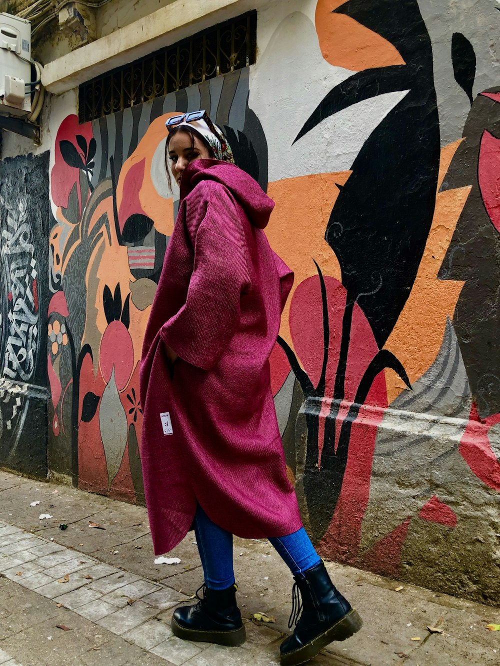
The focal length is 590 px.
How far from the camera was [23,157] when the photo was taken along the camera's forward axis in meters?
5.69

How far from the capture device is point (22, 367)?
569cm

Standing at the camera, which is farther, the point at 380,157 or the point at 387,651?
the point at 380,157

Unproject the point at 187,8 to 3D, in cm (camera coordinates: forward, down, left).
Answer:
(397, -218, 42)

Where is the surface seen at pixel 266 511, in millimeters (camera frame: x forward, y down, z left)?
(2166, 658, -60)

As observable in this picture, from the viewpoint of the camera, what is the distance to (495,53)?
8.87 feet

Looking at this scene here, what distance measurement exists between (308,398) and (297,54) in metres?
2.05

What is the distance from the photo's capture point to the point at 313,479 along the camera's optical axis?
330cm

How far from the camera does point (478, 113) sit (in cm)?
276

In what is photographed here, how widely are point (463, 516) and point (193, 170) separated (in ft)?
6.40

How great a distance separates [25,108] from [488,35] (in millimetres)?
4147

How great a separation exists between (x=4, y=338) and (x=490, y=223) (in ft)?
15.8

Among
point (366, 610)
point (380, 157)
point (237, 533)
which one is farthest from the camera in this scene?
point (380, 157)

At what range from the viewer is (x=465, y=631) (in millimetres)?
2439

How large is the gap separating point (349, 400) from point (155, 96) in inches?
110

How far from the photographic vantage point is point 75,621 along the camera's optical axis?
258 cm

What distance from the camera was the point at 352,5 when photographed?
3.24 metres

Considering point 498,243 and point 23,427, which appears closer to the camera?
point 498,243

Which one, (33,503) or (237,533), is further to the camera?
(33,503)

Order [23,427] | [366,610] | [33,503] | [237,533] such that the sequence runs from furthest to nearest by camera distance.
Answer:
[23,427], [33,503], [366,610], [237,533]

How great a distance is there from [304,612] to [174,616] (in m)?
0.63

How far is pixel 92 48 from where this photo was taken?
475 centimetres

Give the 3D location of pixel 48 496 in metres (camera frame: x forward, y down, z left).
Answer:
(4.81, 1.33, 1.64)
